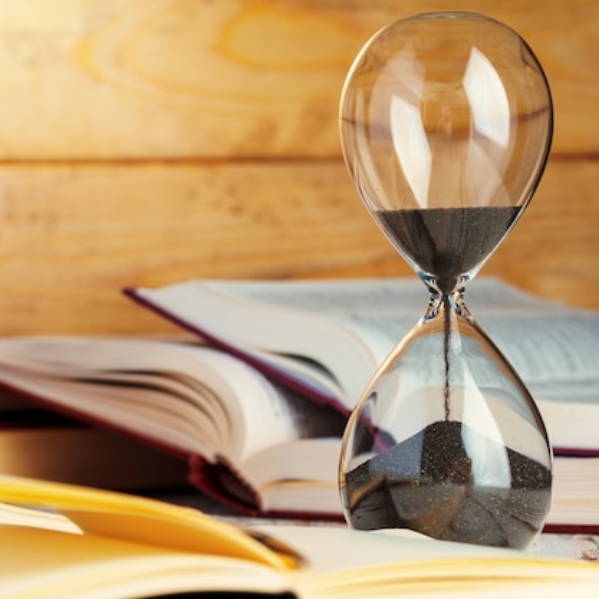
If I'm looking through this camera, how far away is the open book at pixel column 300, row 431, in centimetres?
The depth is 69.6 centimetres.
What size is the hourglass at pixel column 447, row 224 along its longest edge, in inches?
About 5.8 inches.
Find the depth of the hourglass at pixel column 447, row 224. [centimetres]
I'd say 55.5 centimetres.
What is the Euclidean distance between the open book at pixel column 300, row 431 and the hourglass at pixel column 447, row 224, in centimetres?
They're about 16.1 centimetres apart.
